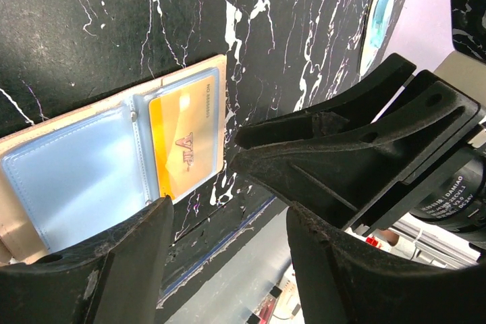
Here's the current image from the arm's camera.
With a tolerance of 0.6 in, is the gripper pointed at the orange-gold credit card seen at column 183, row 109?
no
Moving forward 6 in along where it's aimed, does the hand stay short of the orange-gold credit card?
no
